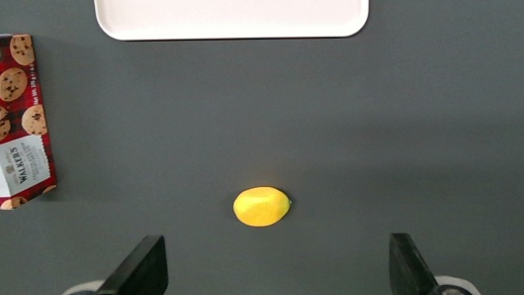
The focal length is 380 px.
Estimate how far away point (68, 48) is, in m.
0.557
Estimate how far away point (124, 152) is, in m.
0.592
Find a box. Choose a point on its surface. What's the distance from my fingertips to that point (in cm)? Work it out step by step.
Where the fingertips would meet: at (274, 236), depth ≈ 16.3 cm
Box: at (15, 124), depth ≈ 54.2 cm
Ahead = object depth - fingertip depth = 54.2 - 16.3 = 37.9 cm
Right of the fingertips ≈ -39.8 cm
Down from the fingertips ≈ -3.7 cm
Straight-line distance = √(ahead² + right² + down²) = √(37.9² + (-39.8)² + (-3.7)²) = 55.1 cm
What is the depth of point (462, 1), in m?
0.519
